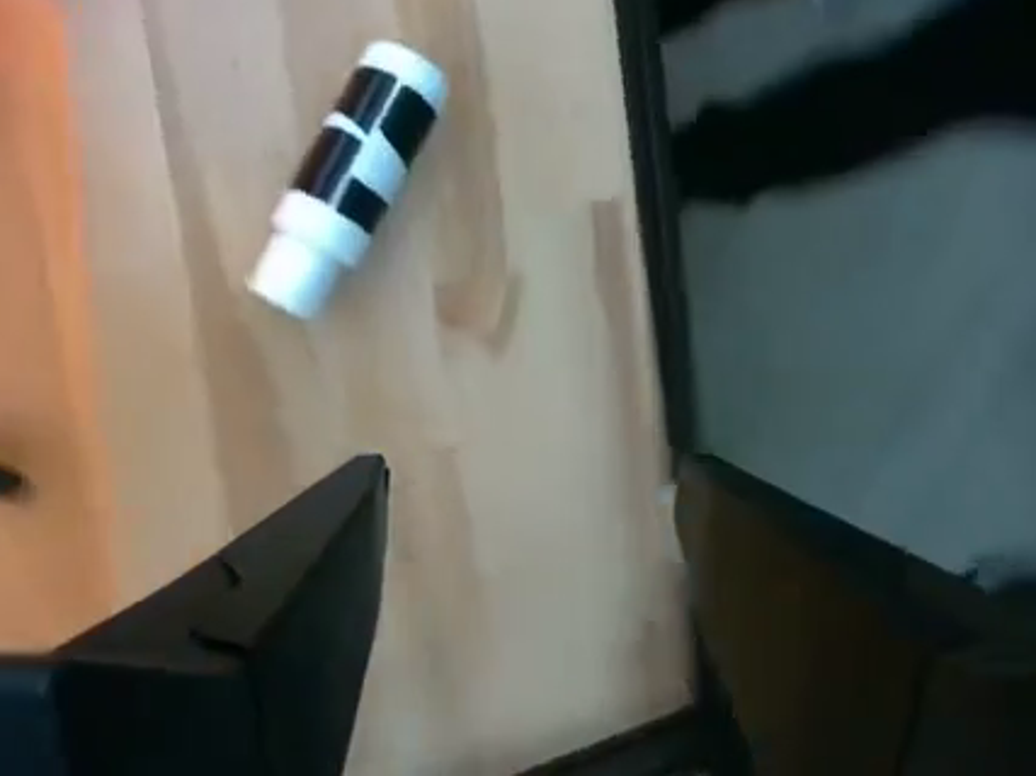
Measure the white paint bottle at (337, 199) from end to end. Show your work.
True span ≈ 9.9 cm
Edge pixels: (279, 305), (419, 53)
Span in pixels = √((419 - 279)² + (305 - 53)²) = 288 px
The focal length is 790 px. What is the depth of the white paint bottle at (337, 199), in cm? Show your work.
Distance from the camera = focal length · true span / span in pixels = 790 · 9.9 / 288 = 27.2 cm
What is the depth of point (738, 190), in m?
0.36
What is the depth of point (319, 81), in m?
0.29
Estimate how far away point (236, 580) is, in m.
0.07
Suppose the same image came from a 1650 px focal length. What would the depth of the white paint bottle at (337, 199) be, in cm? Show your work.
Distance from the camera = focal length · true span / span in pixels = 1650 · 9.9 / 288 = 56.7 cm
